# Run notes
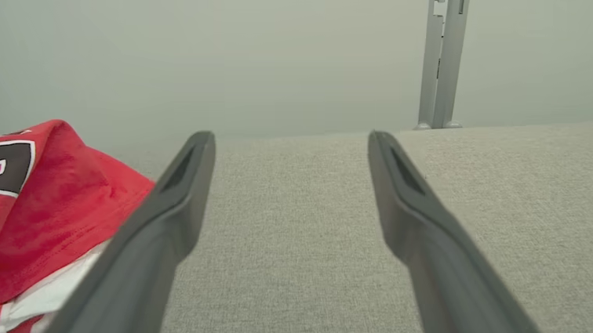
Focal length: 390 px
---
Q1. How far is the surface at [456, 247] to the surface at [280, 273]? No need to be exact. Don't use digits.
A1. Twenty-three centimetres.

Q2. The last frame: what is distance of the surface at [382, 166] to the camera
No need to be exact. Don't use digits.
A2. Ten centimetres.

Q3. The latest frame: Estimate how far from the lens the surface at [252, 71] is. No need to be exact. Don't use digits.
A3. Seventy-five centimetres.

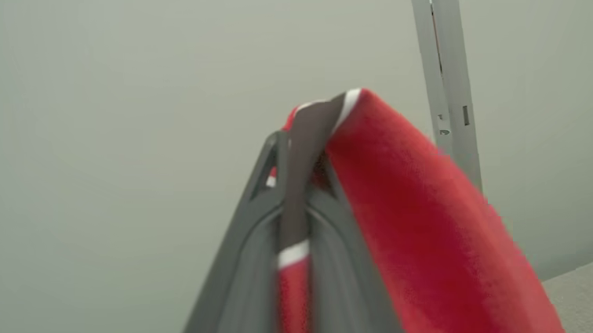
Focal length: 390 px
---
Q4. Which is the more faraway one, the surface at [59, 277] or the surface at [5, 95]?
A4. The surface at [59, 277].

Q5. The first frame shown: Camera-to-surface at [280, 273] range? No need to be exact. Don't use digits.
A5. Twenty-nine centimetres.

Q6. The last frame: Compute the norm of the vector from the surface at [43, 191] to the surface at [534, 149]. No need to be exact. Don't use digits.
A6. Eighty-one centimetres.

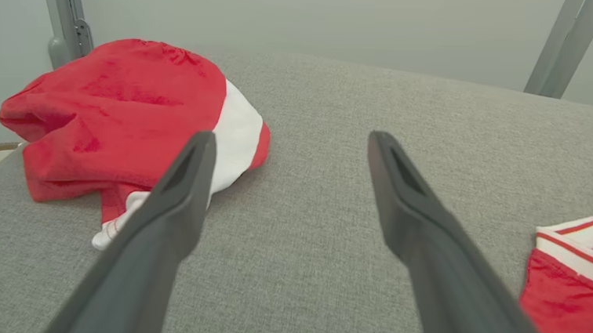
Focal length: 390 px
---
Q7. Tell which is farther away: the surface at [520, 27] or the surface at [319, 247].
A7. The surface at [520, 27].

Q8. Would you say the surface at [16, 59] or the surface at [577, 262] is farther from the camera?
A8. The surface at [16, 59].

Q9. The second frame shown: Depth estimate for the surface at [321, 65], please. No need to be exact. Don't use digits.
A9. Fifty-seven centimetres.

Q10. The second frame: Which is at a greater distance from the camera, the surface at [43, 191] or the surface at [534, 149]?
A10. The surface at [534, 149].

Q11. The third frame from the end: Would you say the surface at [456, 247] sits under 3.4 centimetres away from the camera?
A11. No.

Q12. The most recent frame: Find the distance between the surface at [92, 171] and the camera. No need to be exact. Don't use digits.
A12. Twenty-three centimetres.

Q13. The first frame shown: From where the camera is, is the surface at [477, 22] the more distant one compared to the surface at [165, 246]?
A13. Yes.

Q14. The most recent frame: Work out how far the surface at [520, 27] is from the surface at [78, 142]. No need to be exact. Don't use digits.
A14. Seventy-four centimetres.

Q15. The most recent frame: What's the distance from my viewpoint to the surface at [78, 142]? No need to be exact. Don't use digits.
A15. Twenty-three centimetres.

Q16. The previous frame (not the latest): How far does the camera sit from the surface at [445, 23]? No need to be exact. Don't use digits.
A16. Sixty centimetres.

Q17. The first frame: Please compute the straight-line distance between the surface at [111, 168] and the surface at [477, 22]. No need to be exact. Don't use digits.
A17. Seventy centimetres.

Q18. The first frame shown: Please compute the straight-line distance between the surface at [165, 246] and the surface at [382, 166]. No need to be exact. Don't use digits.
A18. Five centimetres.

